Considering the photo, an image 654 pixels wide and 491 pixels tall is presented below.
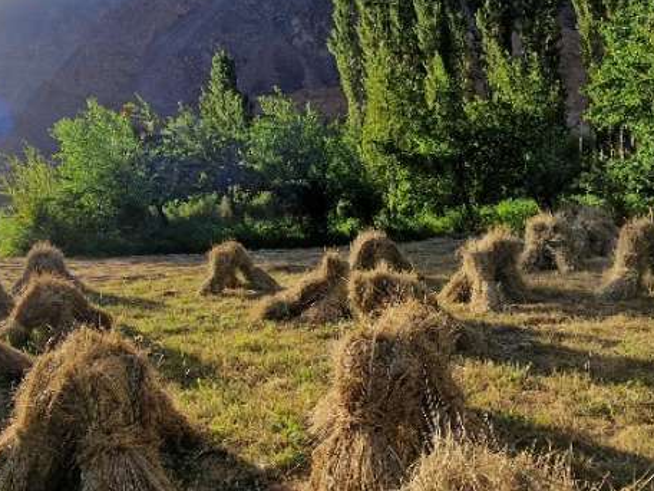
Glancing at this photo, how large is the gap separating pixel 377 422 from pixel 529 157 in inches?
786

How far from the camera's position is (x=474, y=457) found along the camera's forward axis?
3.42 meters

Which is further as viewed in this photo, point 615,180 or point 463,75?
point 463,75

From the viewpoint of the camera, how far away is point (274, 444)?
6.19 meters

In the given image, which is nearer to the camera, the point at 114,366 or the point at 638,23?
the point at 114,366

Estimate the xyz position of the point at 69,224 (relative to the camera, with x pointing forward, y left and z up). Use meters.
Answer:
(27.13, 10.03, 0.86)

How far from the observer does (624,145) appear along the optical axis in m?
37.9

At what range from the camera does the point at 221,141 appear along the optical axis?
92.9 feet

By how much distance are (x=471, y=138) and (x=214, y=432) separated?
19411 millimetres

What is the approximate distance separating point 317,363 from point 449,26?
34267 millimetres

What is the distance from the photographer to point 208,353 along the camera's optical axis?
31.3 feet

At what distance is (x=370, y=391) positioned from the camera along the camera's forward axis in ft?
16.7

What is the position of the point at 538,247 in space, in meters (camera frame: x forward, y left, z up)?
(15.83, -4.94, -0.03)

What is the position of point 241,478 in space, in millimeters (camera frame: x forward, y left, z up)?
(5619, 667, -1832)

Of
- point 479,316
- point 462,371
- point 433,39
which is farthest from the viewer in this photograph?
point 433,39

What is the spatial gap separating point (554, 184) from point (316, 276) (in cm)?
1395

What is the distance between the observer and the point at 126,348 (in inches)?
233

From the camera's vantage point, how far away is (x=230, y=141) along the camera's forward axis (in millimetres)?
28442

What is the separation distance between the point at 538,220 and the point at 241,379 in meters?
10.4

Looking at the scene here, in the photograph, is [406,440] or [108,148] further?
[108,148]

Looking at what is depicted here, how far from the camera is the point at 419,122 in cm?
2448

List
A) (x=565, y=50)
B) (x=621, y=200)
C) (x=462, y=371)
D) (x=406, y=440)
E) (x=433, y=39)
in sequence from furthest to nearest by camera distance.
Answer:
(x=565, y=50), (x=433, y=39), (x=621, y=200), (x=462, y=371), (x=406, y=440)

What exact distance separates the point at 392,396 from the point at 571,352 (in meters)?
4.35
